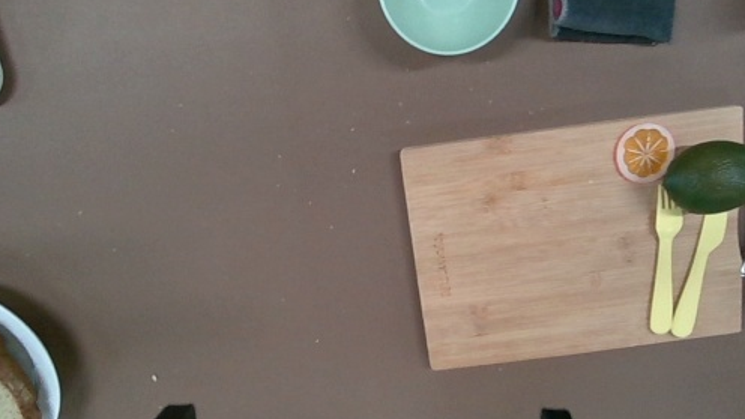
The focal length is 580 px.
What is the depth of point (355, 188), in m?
0.583
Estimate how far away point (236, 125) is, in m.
0.569
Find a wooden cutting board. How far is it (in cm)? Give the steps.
Pixel: (533, 239)
Edges: (570, 128), (598, 349)
Span in the image = sqrt((598 - 570)^2 + (349 - 128)^2) = 223 px
Actual span: about 23.4 cm
Distance from the camera = focal length * actual span / span in the image = 580 * 23.4 / 223 = 60.9 cm
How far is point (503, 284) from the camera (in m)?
0.592
